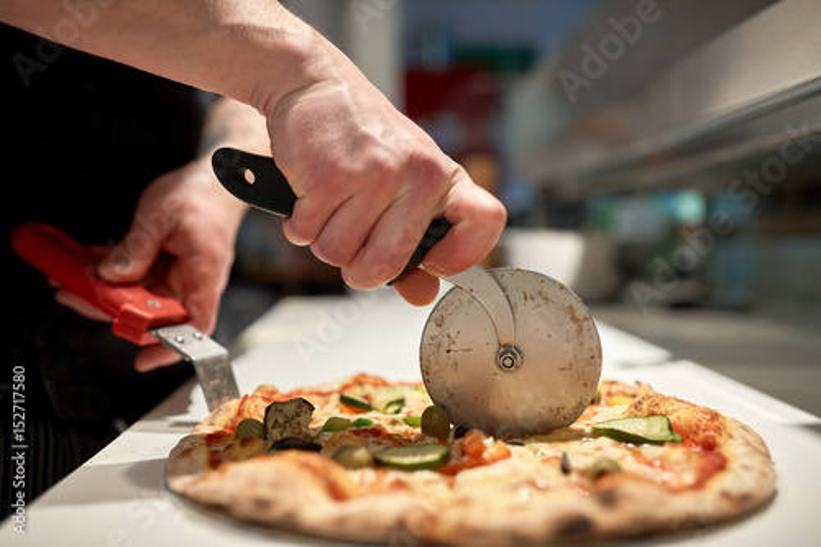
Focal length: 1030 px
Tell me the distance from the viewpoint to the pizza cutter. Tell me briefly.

Looks like 576 millimetres.

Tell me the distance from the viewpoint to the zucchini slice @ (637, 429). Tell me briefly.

Looks like 539 millimetres.

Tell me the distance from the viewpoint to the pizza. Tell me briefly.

Looks like 490 millimetres.

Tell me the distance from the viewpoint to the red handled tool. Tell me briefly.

Looks like 647 millimetres.

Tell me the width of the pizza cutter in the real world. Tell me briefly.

86 millimetres, roughly.

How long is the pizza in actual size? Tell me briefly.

I make the pizza about 289 millimetres.

